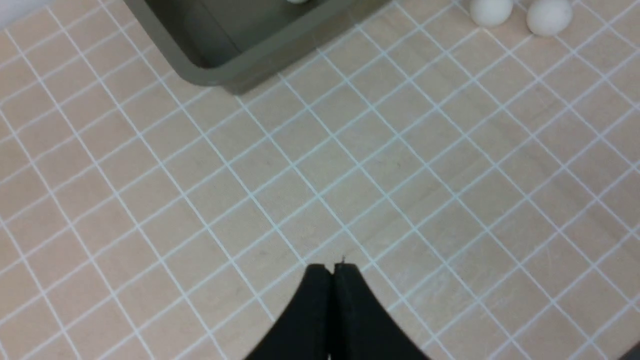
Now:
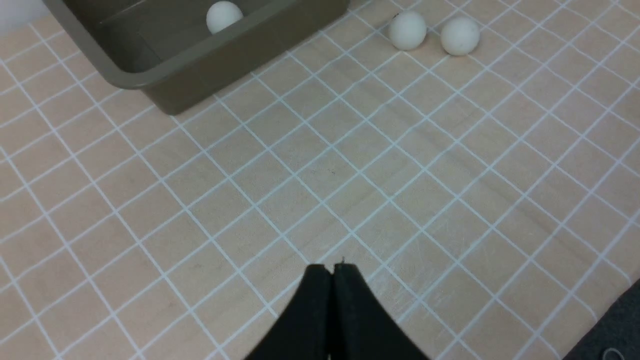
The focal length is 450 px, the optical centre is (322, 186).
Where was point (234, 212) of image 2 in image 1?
[297, 201]
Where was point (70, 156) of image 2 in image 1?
[136, 134]
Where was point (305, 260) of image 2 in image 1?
[366, 254]
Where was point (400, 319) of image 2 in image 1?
[456, 318]
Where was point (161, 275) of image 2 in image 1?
[228, 260]
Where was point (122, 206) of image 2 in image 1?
[190, 190]
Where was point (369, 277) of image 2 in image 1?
[428, 275]
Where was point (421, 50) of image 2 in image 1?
[503, 27]
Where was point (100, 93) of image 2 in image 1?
[163, 67]
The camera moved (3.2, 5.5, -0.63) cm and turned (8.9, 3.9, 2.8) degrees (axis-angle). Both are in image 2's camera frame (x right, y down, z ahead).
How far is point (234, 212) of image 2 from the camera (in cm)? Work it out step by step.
In image 1: (297, 201)
Lens distortion: small
Without the rotation = (297, 201) rotated by (-8.9, -3.9, -2.8) degrees = (268, 274)
Parallax in y = 274 − 212 = 62 px
Pixels from centre = 274 − 186 = 88 px
Depth = (focal length × move down − pixels from centre × move ahead) / parallax = (450 × 5.5 − 88 × (-0.63)) / 62 = (2475 − (-55.44)) / 62 = 2530.44 / 62 = 40.8 cm
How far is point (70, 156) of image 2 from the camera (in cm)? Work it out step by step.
In image 1: (136, 134)
Lens distortion: small
Without the rotation = (136, 134) rotated by (-8.9, -3.9, -2.8) degrees = (99, 214)
Parallax in y = 214 − 156 = 58 px
Pixels from centre = 214 − 186 = 28 px
Depth = (focal length × move down − pixels from centre × move ahead) / parallax = (450 × 5.5 − 28 × (-0.63)) / 58 = (2475 − (-17.64)) / 58 = 2492.64 / 58 = 43.0 cm
